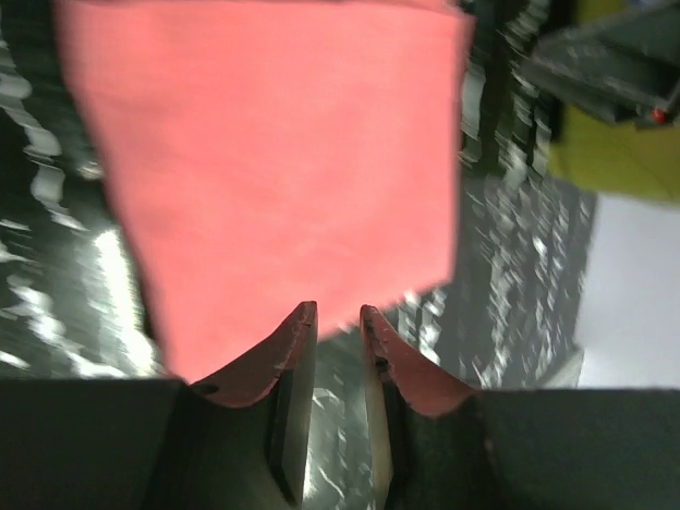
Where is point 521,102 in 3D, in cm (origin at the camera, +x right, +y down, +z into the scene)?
(18.2, -15.3, 42.4)

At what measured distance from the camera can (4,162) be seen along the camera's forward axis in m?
0.18

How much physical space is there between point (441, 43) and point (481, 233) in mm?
194

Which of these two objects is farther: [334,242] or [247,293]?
[334,242]

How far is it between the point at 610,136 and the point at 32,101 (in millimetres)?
481

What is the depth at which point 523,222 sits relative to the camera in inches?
19.34

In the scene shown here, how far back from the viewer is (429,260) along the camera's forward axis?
368 millimetres

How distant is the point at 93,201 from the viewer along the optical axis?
202 millimetres

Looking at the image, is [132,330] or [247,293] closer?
[132,330]

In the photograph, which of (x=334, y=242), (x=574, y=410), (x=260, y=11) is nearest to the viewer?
(x=574, y=410)

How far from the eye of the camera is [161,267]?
217 millimetres

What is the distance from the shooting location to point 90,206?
0.20 metres

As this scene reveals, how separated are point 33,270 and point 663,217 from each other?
74.7cm

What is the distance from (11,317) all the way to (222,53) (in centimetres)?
15.7

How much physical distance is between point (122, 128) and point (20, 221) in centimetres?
6.0

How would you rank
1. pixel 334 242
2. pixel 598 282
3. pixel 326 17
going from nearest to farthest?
pixel 326 17
pixel 334 242
pixel 598 282

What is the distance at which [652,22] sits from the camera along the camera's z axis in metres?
0.24

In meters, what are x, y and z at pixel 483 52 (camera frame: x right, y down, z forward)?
(0.124, -0.175, 0.366)

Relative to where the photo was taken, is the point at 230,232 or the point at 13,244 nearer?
the point at 13,244

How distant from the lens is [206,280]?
234mm

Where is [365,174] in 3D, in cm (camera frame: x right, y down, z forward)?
(1.8, -5.4, 29.0)

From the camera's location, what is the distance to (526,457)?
30 millimetres

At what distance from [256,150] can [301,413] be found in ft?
0.53
